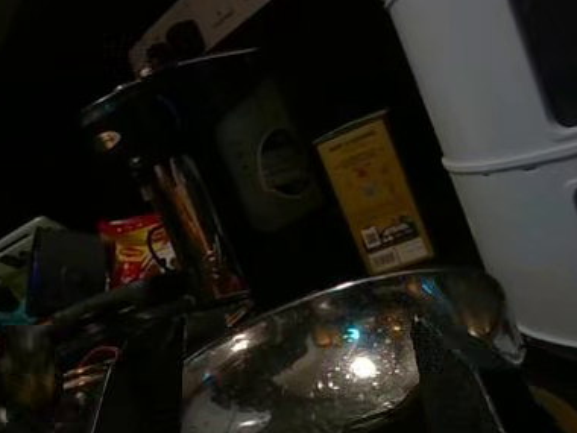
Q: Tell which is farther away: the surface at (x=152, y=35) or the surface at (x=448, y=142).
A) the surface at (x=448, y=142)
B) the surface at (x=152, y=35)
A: B
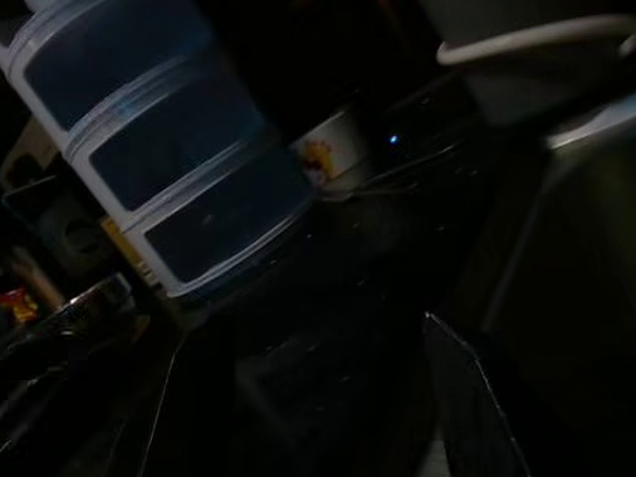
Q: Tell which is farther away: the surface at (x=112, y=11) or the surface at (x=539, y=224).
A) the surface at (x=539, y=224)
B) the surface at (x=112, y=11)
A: B
